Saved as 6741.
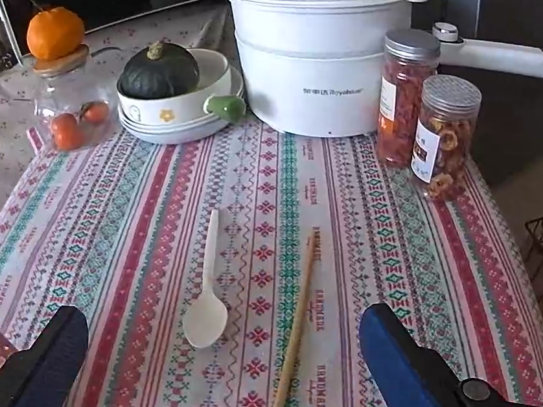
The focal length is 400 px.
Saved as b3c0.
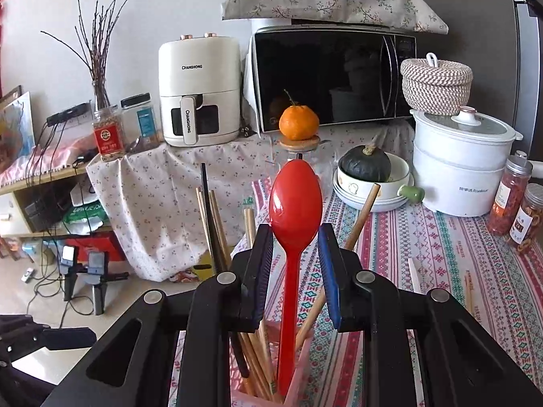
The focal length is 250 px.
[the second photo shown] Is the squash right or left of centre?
right
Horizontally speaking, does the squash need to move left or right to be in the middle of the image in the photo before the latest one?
right
